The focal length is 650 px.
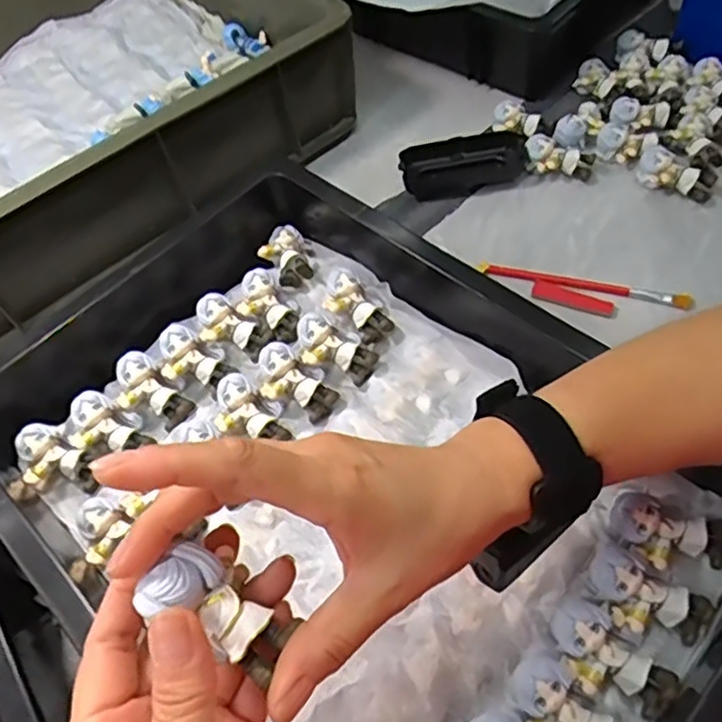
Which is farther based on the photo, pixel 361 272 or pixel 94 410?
pixel 361 272

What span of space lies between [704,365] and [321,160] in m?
0.466

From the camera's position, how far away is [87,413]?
1.466ft

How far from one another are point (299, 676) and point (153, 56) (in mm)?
676

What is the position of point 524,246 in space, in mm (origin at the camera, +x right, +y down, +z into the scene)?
(136, -95, 535)

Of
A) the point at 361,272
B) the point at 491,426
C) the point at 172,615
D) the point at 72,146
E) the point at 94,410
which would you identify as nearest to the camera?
the point at 172,615

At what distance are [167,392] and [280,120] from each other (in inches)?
10.89

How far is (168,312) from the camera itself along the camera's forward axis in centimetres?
51.9

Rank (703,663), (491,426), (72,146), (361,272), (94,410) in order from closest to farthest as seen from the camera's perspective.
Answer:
(491,426) → (703,663) → (94,410) → (361,272) → (72,146)

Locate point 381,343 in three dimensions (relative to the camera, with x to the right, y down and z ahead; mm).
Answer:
(15, -13, 479)

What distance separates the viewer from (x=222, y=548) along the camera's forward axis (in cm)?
26.3

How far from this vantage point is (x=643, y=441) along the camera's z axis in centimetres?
28.6

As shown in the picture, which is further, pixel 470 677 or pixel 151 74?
pixel 151 74

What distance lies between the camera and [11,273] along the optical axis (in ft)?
1.717

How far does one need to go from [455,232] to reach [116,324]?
0.282m

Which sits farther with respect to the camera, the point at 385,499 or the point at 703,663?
the point at 703,663

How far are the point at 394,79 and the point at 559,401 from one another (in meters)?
0.472

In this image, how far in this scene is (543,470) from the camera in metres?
0.276

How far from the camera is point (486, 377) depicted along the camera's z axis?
1.449 feet

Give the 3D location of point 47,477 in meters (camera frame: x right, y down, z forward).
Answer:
(-0.206, 0.076, 0.442)

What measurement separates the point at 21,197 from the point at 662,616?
1.643 feet

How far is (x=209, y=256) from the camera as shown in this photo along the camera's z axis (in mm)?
535

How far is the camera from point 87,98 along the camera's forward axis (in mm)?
684
